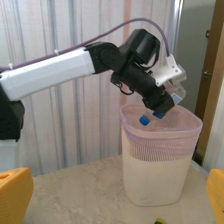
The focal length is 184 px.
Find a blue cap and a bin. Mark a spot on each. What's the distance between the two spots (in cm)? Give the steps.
Blue cap: pixel (144, 120), depth ≈ 57.0 cm
Bin: pixel (161, 159), depth ≈ 53.5 cm
Gap in the image plane ≈ 12.1 cm
Depth gap = 57.0 - 53.5 = 3.5 cm
Straight-line distance = √(gap in the image plane² + depth gap²) = √(12.1² + 3.5²) = 12.6 cm
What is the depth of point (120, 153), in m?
1.000
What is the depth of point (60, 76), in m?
0.378
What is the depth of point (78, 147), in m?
0.879
